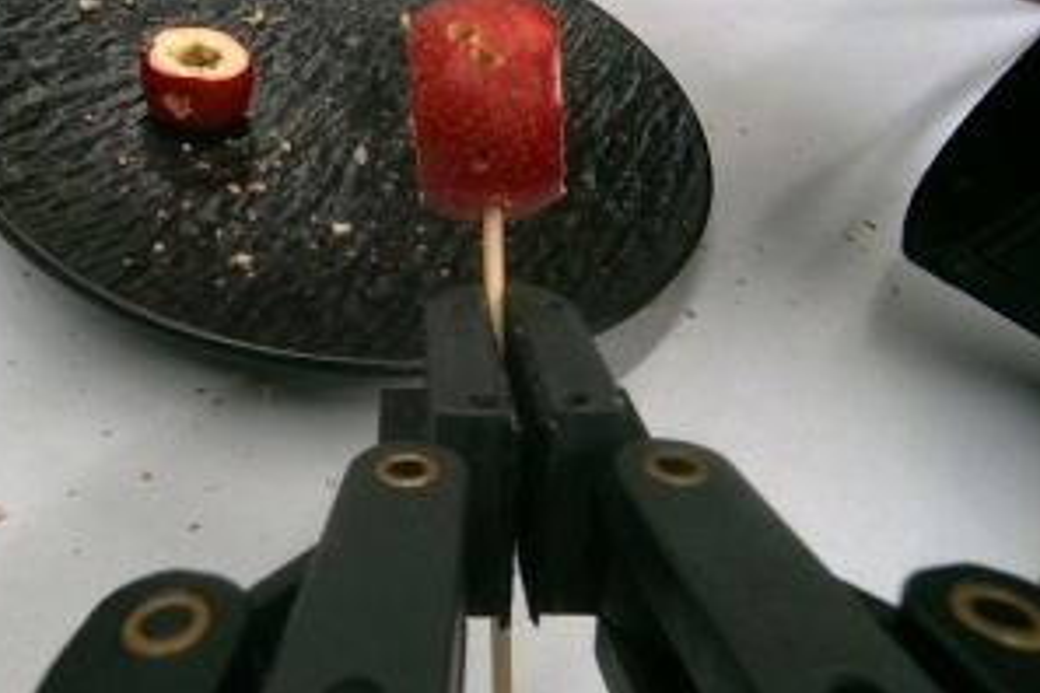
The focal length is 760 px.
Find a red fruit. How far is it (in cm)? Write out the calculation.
Location: (481, 36)
Edge pixels: (411, 109), (561, 102)
Apparent size = √((561 − 411)² + (109 − 102)²) = 150 px
Real size ≈ 1.9 cm
Distance from the camera = focal length × real size / apparent size = 760 × 1.9 / 150 = 9.6 cm
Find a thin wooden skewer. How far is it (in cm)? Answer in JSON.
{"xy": [491, 257], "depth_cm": 9.9}
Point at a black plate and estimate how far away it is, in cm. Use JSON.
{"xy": [138, 204], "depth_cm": 17.9}
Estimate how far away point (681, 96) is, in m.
0.24
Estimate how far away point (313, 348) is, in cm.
15.0
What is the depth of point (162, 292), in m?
0.15
